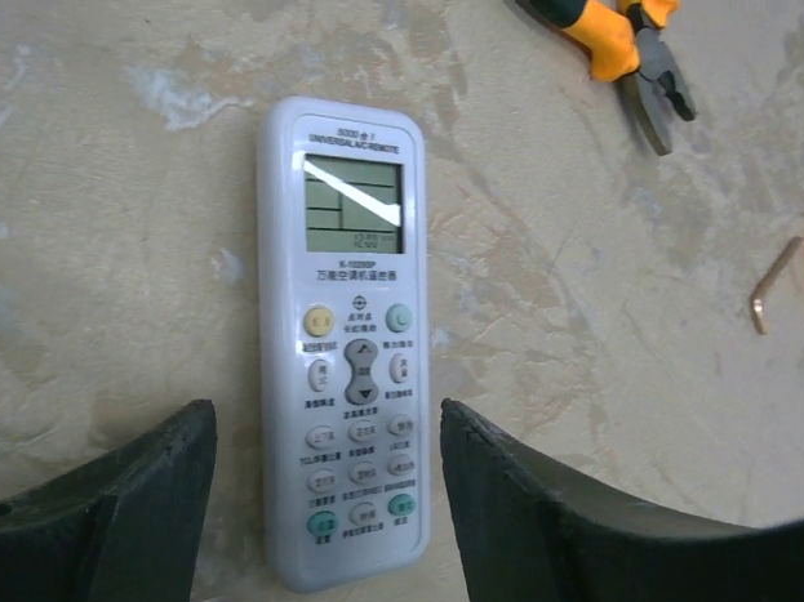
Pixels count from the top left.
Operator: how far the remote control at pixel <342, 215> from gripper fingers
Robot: About 53 millimeters.
